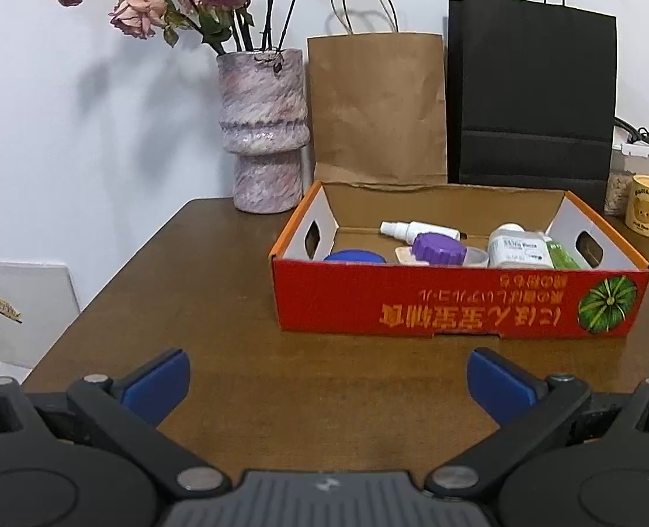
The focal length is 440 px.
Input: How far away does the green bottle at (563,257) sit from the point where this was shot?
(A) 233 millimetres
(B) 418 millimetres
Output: (B)
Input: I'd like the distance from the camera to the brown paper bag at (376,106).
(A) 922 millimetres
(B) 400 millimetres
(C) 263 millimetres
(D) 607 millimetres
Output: (D)
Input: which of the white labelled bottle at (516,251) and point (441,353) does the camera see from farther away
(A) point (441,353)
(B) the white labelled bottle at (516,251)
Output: (B)
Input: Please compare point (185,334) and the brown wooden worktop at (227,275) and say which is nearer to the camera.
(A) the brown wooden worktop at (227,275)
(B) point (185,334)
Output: (B)
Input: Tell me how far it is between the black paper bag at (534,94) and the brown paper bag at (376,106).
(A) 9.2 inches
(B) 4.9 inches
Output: (A)
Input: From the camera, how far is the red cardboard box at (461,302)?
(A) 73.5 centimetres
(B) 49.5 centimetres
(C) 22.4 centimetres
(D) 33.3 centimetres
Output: (D)
